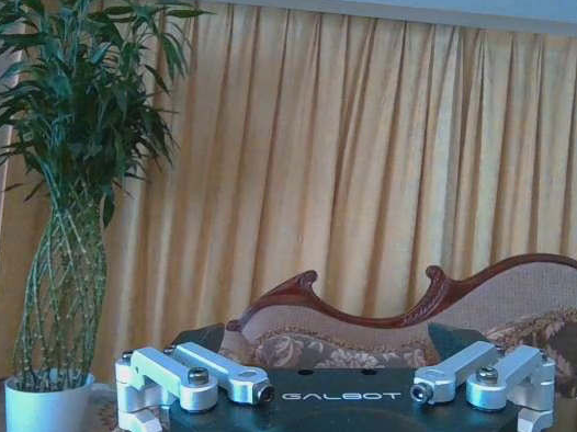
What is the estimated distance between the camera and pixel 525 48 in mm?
2511

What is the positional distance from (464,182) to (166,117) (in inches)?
69.20

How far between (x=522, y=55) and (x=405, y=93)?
739mm

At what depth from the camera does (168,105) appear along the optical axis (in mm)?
2532

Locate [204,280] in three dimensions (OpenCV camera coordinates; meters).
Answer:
(-0.483, 0.373, 2.508)

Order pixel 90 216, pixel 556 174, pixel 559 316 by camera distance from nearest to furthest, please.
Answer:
pixel 559 316, pixel 90 216, pixel 556 174

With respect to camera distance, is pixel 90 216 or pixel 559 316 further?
pixel 90 216

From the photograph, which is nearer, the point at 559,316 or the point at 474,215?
the point at 559,316

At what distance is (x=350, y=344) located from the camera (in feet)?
5.664

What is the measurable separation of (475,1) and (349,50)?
70.6 centimetres

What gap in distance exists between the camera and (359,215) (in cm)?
248.2

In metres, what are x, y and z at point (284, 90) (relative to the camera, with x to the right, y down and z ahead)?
(-0.021, -0.730, 2.543)

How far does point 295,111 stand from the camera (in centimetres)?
253.7

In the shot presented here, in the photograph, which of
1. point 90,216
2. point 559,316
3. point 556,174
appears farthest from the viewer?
point 556,174

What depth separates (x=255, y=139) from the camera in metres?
2.529

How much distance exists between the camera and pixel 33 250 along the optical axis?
2.525m

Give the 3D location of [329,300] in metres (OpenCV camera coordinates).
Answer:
(0.237, 0.489, 2.458)

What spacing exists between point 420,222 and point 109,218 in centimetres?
164.4

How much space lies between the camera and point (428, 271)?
6.375ft

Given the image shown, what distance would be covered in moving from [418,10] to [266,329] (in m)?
1.894

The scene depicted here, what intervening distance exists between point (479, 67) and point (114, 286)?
2.470 m

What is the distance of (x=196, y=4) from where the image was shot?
2.568m
